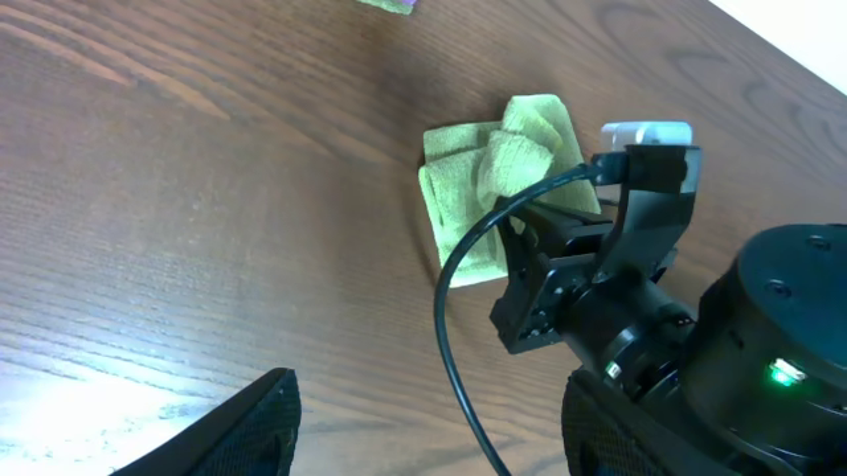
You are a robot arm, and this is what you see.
How far forward of the tool tip is the cloth at 496,167, along the tool axis? Around 22.2 cm to go.
I need to line up with the cloth at 496,167. How far sideways? Around 4.9 cm to the right.
